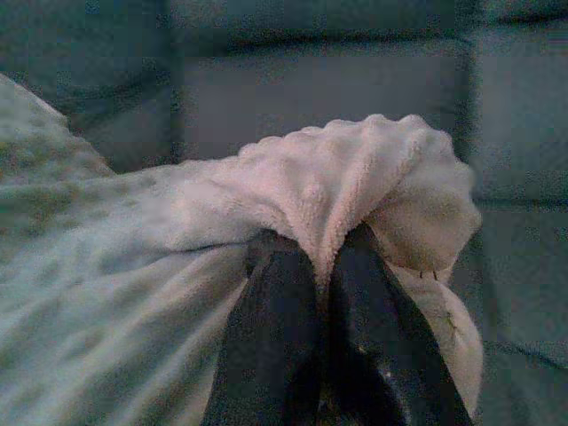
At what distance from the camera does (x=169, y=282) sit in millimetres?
100

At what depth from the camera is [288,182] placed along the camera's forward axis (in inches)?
3.79

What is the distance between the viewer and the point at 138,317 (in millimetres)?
90

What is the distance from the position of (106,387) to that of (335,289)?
0.05m

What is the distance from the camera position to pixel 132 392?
0.08m

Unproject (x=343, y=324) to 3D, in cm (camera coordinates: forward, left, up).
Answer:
(6.5, -1.1, -2.1)

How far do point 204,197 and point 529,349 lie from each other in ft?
1.60

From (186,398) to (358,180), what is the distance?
2.60 inches

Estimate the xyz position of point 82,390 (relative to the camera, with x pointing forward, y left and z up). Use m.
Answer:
(0.075, 0.042, -0.038)

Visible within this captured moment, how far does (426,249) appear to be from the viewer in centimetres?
11.4

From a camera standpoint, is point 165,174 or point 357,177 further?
point 165,174

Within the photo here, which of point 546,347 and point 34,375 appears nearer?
point 34,375

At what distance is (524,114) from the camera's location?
600mm

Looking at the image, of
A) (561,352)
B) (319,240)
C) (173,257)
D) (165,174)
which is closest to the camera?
(319,240)

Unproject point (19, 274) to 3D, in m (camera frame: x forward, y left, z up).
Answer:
(0.122, 0.091, -0.023)

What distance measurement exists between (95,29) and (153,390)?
0.77 m

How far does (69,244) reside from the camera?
0.13m

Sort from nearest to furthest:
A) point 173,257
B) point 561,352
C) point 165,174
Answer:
point 173,257 < point 165,174 < point 561,352

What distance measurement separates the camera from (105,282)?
10.6 centimetres

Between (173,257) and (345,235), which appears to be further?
(173,257)

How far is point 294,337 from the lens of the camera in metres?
0.06

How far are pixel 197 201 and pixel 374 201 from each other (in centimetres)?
5.3
